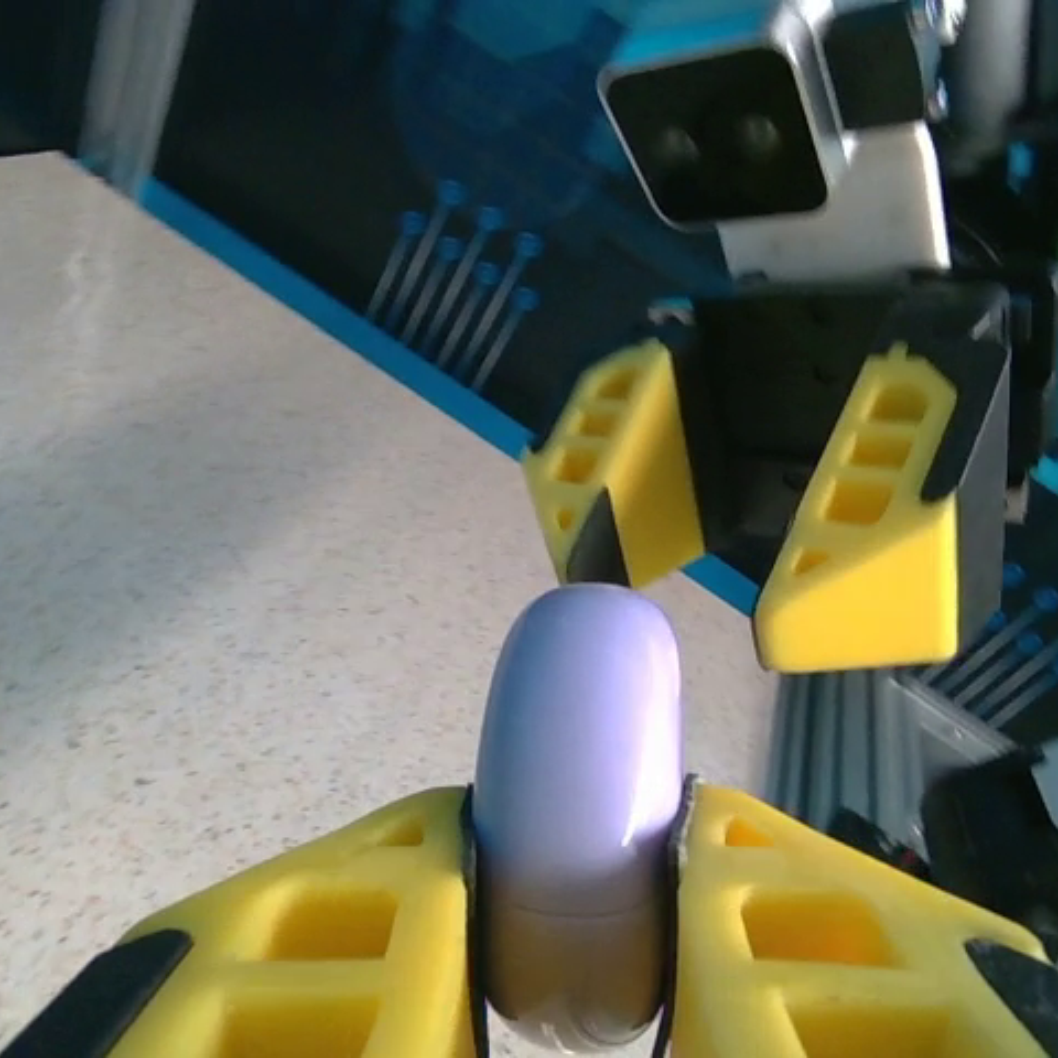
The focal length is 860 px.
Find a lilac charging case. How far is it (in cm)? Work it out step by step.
Location: (576, 772)
Edge pixels: (472, 804), (678, 828)
Span in the image = sqrt((678 - 472)^2 + (828 - 804)^2) = 207 px
True span: about 1.9 cm
Distance from the camera = focal length * true span / span in the image = 860 * 1.9 / 207 = 7.9 cm
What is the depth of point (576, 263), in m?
0.67
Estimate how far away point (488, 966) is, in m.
0.08
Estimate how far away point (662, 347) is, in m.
0.20
